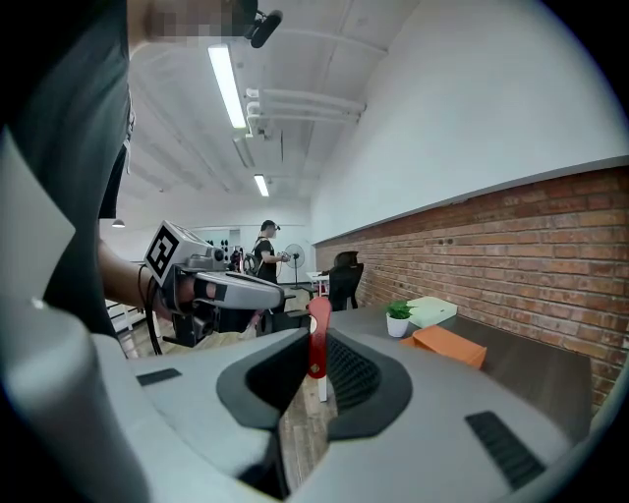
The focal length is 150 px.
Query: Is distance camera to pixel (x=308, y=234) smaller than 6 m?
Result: yes
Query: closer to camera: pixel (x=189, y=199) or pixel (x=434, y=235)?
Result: pixel (x=434, y=235)
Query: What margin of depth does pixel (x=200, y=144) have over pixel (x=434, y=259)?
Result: 1.26 m
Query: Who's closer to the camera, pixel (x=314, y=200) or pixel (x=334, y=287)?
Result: pixel (x=334, y=287)
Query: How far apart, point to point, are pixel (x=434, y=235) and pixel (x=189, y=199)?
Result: 6.01 m
